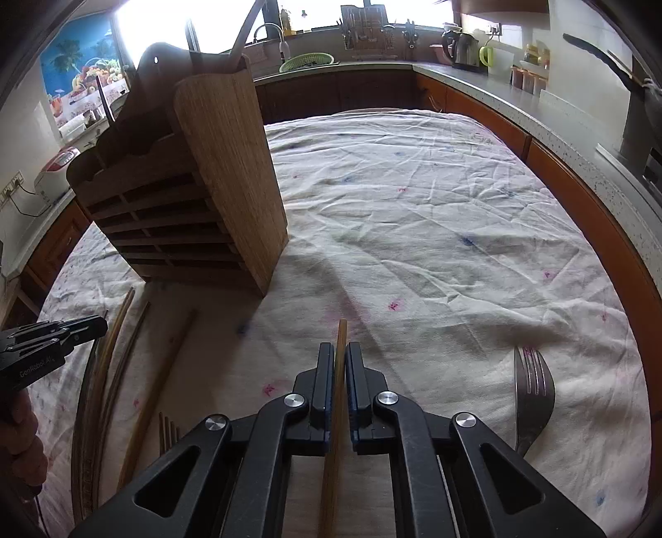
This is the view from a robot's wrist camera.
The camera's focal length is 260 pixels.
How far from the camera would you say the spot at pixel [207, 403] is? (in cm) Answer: Estimated at 12.3 cm.
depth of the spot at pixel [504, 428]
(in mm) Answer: It's about 93 mm away.
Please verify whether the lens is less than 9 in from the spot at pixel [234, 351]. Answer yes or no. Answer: Yes.
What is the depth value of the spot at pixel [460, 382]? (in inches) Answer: That's 4.5 in.
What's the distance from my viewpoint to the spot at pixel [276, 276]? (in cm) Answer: Around 17.4 cm.
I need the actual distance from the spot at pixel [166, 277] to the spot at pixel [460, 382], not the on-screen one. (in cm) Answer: I'd say 22.0 cm.
